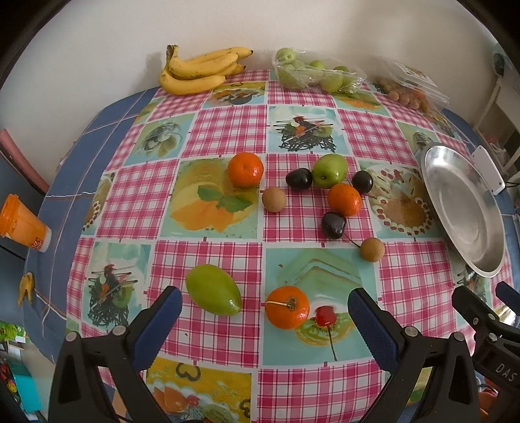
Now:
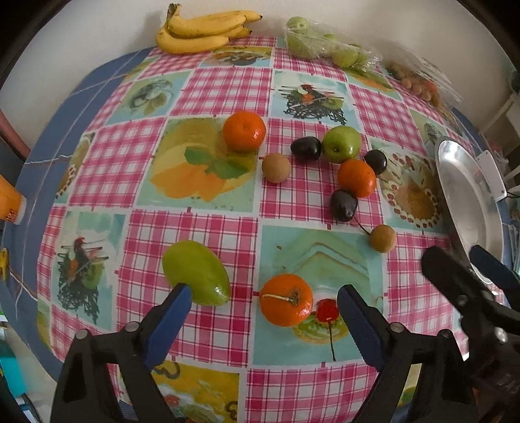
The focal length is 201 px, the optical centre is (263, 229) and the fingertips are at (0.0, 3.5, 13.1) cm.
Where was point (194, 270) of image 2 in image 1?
[211, 287]
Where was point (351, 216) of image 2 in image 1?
[341, 233]
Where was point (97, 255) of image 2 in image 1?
[127, 279]
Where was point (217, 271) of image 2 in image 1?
[230, 287]
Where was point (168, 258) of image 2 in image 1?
[189, 279]
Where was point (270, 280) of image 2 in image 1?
[273, 291]
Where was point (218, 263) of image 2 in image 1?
[231, 281]
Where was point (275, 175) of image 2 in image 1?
[273, 206]
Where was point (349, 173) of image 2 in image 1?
[335, 197]
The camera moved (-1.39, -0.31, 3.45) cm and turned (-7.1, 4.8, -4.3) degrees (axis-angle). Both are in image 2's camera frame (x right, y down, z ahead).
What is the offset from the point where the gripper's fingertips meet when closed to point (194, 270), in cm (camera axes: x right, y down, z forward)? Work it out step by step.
Same point in image 1: (211, 287)
Lens distortion: too large to triangulate
Estimated depth ≈ 12.1 cm
Right of the camera ≈ -4.4 cm
Down from the camera ≈ 2.6 cm
From the fingertips = (right, down, depth) - fingertips = (-4.4, 2.6, 12.1) - (0.0, 3.5, 13.1) = (-4.4, -0.9, -1.0) cm
Would closing now pinch that exact spot? maybe
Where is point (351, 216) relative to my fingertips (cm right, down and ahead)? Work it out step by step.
Same point in image 1: (341, 233)
Lens distortion: too large to triangulate
Estimated depth ≈ 15.9 cm
Right of the camera ≈ 7.5 cm
Down from the camera ≈ -1.1 cm
From the fingertips = (right, down, depth) - fingertips = (7.5, -1.1, 15.9) - (0.0, 3.5, 13.1) = (7.5, -4.6, 2.8) cm
Would closing now pinch that exact spot? no
